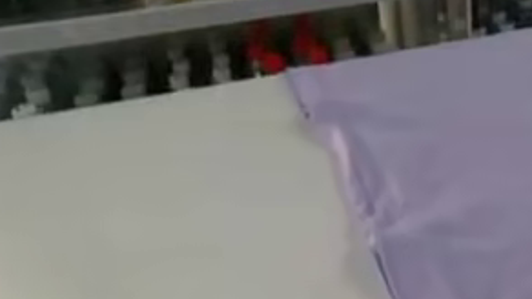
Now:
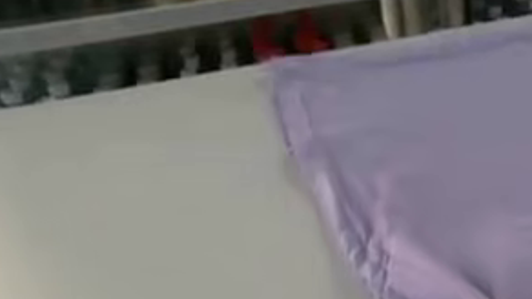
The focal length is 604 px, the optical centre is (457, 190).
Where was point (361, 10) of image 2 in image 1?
[359, 14]
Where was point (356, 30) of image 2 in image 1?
[354, 34]
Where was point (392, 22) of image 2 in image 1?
[390, 27]
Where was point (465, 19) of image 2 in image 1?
[473, 25]
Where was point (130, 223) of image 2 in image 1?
[136, 265]
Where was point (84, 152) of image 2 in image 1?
[77, 176]
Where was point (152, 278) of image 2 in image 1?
out of view
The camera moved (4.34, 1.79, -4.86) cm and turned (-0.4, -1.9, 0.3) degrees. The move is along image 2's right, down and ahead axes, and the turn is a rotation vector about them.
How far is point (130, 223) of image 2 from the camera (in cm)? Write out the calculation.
Same point in image 1: (136, 265)
Lens distortion: small
Corrected for the turn = (136, 265) rotated by (0.4, 1.9, -0.3) degrees = (162, 261)
Parallax in y = 261 − 223 = 38 px
Pixels from centre = 261 − 190 = 71 px
Depth = (focal length × move down − pixels from centre × move ahead) ÷ parallax = (604 × 1.79 − 71 × (-4.86)) ÷ 38 = (1081.16 − (-345.06)) ÷ 38 = 1426.22 ÷ 38 = 37.5 cm
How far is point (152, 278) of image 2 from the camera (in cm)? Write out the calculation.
Same point in image 1: out of view, so can't triangulate
Estimated depth ≈ 32.5 cm
